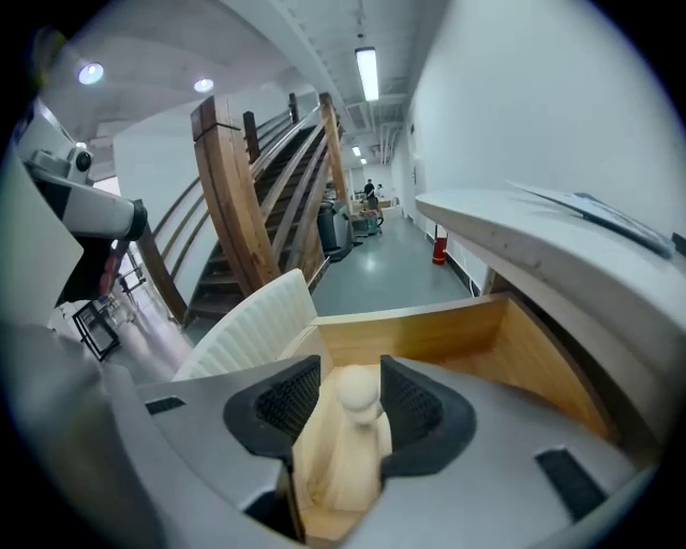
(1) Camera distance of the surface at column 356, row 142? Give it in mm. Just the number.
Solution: 3491
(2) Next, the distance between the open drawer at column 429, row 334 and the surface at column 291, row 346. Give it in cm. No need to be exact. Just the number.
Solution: 18
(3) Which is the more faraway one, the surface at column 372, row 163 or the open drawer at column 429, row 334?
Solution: surface at column 372, row 163
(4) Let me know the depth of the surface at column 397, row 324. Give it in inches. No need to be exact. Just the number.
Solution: 8
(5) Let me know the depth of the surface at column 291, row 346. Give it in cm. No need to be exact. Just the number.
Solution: 18
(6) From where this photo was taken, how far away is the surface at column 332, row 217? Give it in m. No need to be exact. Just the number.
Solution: 1.81
